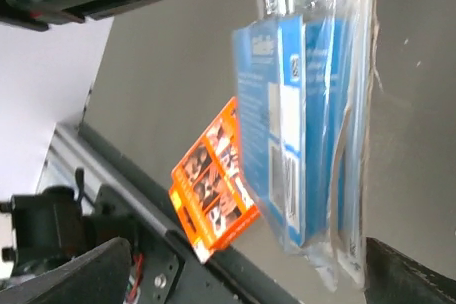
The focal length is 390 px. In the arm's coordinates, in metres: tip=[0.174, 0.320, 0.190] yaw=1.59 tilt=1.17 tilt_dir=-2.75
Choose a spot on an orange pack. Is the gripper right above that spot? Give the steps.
Orange pack: pixel (215, 207)
Going straight down, the gripper lands at: (403, 252)
Offset right in the picture ≈ -0.166 m
Offset up in the picture ≈ 0.042 m
Picture right, in the arm's axes = (cos(yaw), sin(yaw)) = (cos(1.59), sin(1.59)) = (-0.019, 1.000)
Picture up, in the arm's axes = (-sin(yaw), cos(yaw)) = (-1.000, -0.019)
Move = offset right * picture right + offset up * picture up = -0.166 * (-0.019, 1.000) + 0.042 * (-1.000, -0.019) = (-0.039, -0.167) m
Target = tip + move = (0.174, 0.320) + (-0.039, -0.167) = (0.135, 0.153) m
Distance to move = sqrt((-0.039)^2 + (-0.167)^2) = 0.171 m
Lined up (within 0.02 m)? 0.171 >= 0.02, so no
